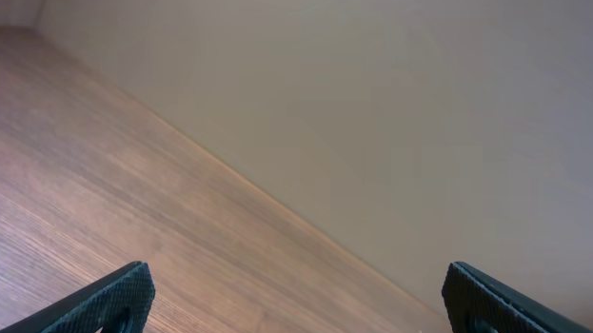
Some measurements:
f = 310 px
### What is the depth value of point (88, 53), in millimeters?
608 millimeters

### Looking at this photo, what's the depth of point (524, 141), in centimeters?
57 centimeters

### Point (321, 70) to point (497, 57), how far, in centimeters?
30 centimeters

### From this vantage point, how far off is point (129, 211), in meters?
0.41 meters

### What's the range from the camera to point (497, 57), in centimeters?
52 centimeters

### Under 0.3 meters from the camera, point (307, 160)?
no

